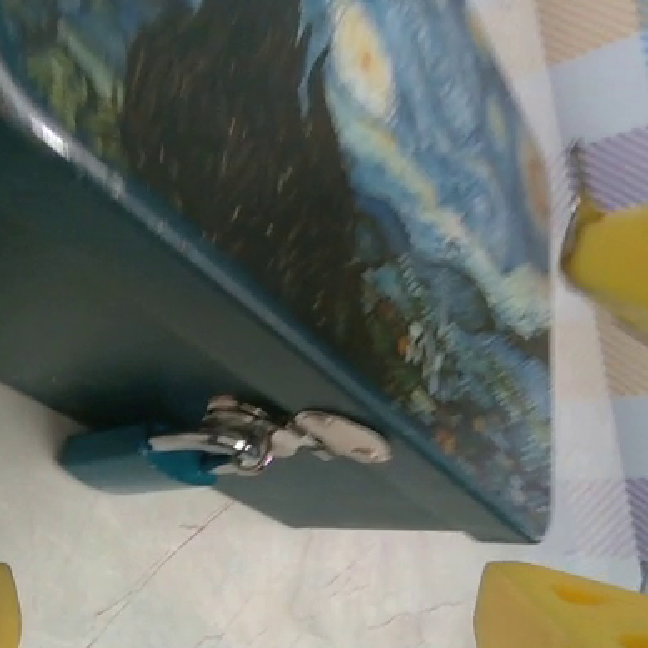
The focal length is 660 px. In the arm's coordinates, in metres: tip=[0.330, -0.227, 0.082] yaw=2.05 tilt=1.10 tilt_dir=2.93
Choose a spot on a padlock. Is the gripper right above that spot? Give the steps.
Padlock: pixel (139, 458)
Spot straight below the gripper: (4, 588)
Offset right in the picture ≈ 0.012 m
Offset up in the picture ≈ 0.024 m
Picture right, in the arm's axes = (cos(yaw), sin(yaw)) = (cos(2.05), sin(2.05)) = (-0.461, 0.887)
Picture up, in the arm's axes = (-sin(yaw), cos(yaw)) = (-0.887, -0.461)
Move = offset right × picture right + offset up × picture up = 0.012 × (-0.461, 0.887) + 0.024 × (-0.887, -0.461) = (-0.027, 0.000) m
New position = tip + move = (0.330, -0.227) + (-0.027, 0.000) = (0.303, -0.227) m
Distance to move = √((-0.027)² + 0.000²) = 0.027 m
Lined up (within 0.02 m)? 0.027 ≥ 0.02, so no
